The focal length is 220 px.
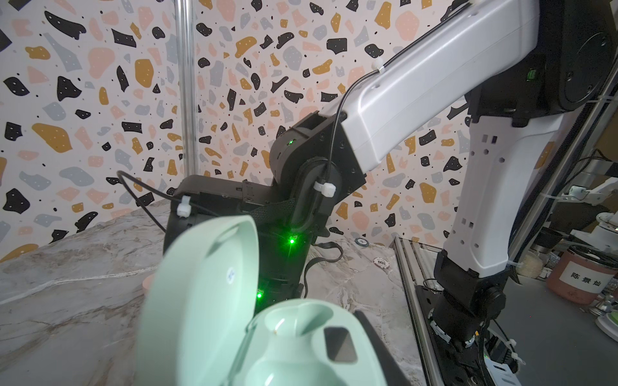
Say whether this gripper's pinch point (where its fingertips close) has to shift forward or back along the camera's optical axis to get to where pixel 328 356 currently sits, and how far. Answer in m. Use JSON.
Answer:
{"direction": "back", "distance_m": 0.034}

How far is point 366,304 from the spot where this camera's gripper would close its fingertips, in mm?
367

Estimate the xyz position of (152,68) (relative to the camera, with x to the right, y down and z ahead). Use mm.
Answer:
(-406, -340, 574)

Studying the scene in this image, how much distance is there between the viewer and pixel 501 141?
9.80 inches

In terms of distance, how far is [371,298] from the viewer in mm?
433

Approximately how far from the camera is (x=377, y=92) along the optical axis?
16.6cm

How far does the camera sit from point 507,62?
0.19 meters

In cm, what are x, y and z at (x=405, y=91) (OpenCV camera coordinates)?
(8.0, -8.3, 17.1)

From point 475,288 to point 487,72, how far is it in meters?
0.27

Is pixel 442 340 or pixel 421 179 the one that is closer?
pixel 442 340

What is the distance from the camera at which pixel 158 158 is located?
0.66 m

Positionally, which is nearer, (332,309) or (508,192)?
(332,309)

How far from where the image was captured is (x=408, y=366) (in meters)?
0.32

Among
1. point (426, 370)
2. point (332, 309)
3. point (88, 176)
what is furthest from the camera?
point (88, 176)

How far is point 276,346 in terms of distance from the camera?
0.208 ft

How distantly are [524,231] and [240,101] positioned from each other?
866 millimetres

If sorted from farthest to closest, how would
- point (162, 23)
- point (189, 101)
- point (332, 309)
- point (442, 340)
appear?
point (189, 101)
point (162, 23)
point (442, 340)
point (332, 309)

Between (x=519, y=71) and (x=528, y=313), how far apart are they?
50.4 cm

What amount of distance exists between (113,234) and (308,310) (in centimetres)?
59.3

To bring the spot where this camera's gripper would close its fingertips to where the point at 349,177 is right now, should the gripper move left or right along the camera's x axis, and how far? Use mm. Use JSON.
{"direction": "right", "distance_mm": 36}

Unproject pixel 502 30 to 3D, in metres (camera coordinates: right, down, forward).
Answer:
(0.161, -0.133, 0.175)

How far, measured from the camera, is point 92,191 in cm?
50.4

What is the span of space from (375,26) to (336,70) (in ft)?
0.43

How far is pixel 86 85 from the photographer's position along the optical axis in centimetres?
45.1

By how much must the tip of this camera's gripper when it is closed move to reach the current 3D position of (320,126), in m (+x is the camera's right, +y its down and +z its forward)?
(0.013, -0.107, 0.073)

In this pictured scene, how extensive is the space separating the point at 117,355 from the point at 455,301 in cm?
48.9

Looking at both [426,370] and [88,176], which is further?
[88,176]
